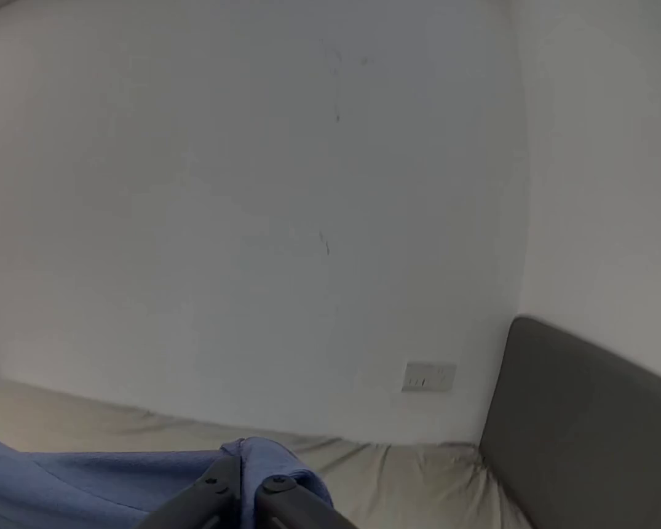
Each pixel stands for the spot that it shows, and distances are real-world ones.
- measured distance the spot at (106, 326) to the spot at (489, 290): 51.0 inches
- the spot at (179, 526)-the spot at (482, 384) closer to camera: The spot at (179, 526)
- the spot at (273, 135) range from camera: 40.0 inches
